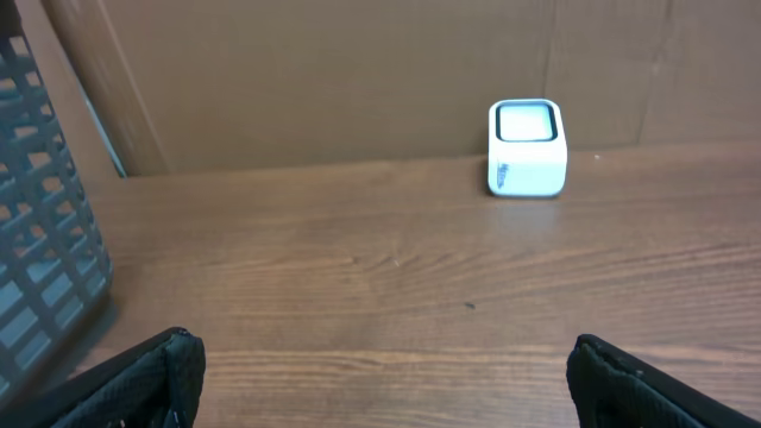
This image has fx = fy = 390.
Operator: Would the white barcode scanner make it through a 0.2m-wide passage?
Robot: yes
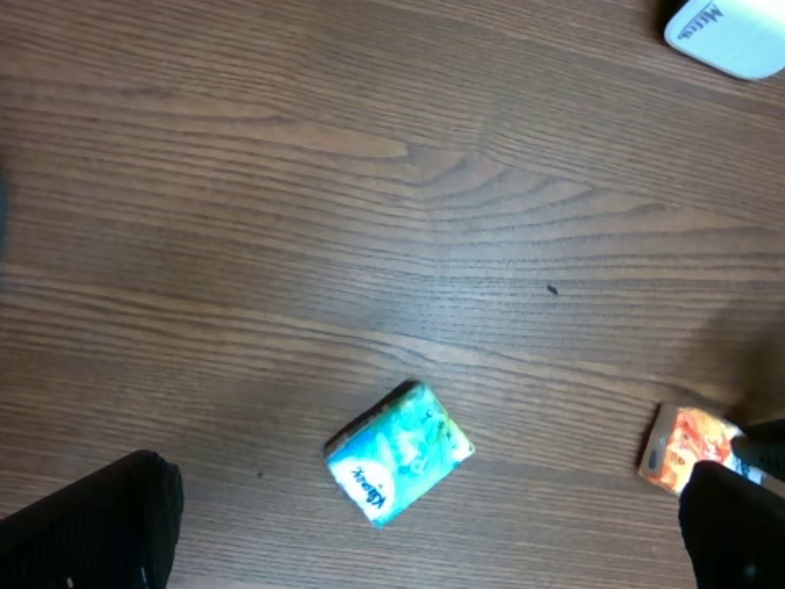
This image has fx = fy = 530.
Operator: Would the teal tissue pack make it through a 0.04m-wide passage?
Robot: no
